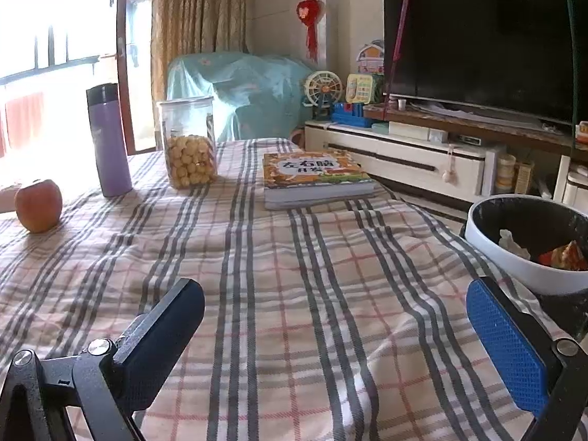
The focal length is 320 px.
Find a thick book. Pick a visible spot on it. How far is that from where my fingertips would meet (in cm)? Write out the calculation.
Where the fingertips would meet: pixel (331, 272), depth ≈ 13.1 cm
Thick book: pixel (302, 178), depth ≈ 47.9 cm
Forward = object depth − fingertip depth = 47.9 − 13.1 = 34.8 cm
Right of the fingertips ≈ -4.3 cm
Down from the fingertips ≈ -5.1 cm
Distance = √(forward² + right² + down²) = √(34.8² + (-4.3)² + (-5.1)²) = 35.4 cm
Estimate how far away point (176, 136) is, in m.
0.485
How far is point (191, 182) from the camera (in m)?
0.508
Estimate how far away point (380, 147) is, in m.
1.704
